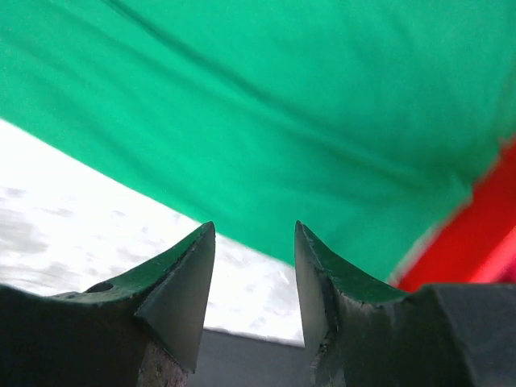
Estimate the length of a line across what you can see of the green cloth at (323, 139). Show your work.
Real span ≈ 35.1 cm
Endpoints: (41, 139), (500, 139)
Span in the image = 500 - 41 = 459 px
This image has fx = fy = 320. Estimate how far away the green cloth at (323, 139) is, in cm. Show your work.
Depth = focal length × real span / span in the image = 320 × 35.1 / 459 = 24.5 cm
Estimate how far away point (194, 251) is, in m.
0.11
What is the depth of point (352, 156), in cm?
24.7
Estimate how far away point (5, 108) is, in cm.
21.9
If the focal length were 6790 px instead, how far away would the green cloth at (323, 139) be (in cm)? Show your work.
Depth = focal length × real span / span in the image = 6790 × 35.1 / 459 = 519.2 cm
